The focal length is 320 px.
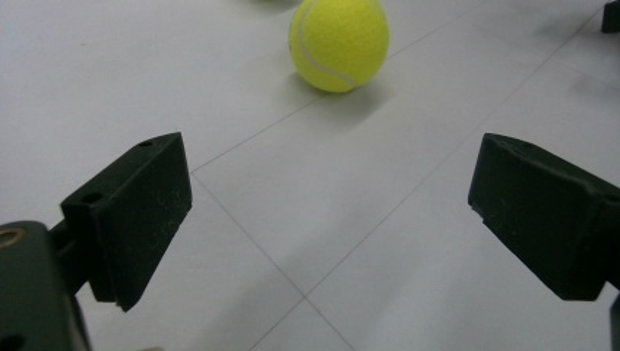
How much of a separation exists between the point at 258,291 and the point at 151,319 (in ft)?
0.145

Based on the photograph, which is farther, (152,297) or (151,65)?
(151,65)

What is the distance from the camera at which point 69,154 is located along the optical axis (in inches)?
7.08

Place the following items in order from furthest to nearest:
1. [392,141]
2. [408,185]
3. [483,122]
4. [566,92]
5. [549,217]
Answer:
[566,92], [483,122], [392,141], [408,185], [549,217]

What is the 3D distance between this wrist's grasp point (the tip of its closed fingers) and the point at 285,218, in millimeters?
65

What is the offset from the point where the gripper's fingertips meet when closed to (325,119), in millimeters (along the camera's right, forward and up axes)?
(6, 106, 33)

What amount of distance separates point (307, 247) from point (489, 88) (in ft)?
0.672

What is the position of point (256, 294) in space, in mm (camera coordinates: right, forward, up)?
(-23, 139, -52)

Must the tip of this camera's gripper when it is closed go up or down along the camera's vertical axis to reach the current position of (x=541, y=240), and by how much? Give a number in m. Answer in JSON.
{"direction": "down", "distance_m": 0.020}

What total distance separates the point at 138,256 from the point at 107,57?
229 mm

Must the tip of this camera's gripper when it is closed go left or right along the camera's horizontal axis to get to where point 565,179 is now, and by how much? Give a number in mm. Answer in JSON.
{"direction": "right", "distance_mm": 49}

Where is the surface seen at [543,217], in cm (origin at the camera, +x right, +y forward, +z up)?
(5.3, 7.2, -0.9)

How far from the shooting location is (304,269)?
5.85 inches

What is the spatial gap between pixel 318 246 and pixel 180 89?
14.8 centimetres

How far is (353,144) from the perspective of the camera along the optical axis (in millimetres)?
202

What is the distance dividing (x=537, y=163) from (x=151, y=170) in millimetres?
91

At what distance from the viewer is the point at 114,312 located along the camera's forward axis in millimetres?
130

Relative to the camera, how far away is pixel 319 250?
0.155 metres

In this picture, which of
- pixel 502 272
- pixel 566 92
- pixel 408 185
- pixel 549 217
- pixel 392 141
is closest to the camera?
pixel 549 217

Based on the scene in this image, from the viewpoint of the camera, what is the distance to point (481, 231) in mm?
171

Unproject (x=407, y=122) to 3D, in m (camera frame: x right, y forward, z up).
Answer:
(0.068, 0.220, 0.037)

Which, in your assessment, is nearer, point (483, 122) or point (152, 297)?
point (152, 297)

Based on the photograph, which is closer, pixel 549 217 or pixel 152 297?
pixel 549 217

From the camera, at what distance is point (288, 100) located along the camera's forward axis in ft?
0.730

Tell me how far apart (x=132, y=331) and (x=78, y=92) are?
169 mm

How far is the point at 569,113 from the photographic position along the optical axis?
9.61 inches

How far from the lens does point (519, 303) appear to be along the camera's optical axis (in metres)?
0.149
